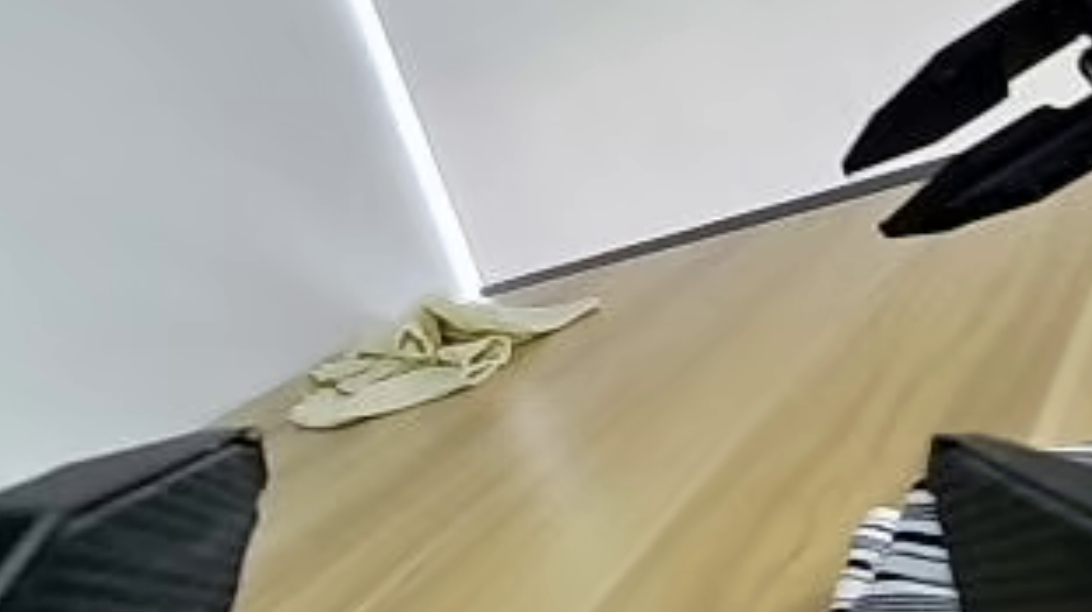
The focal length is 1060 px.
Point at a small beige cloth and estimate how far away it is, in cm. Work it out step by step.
Position in the image: (456, 344)
Edge pixels: (305, 391), (577, 301)
Size in pixels = √((577 − 305)² + (391 − 301)²) = 287 px
Real size ≈ 22.6 cm
Distance = focal length × real size ÷ size in pixels = 1060 × 22.6 ÷ 287 = 83.5 cm
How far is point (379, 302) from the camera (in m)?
1.015
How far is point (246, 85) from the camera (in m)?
0.914
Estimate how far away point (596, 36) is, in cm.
94.8
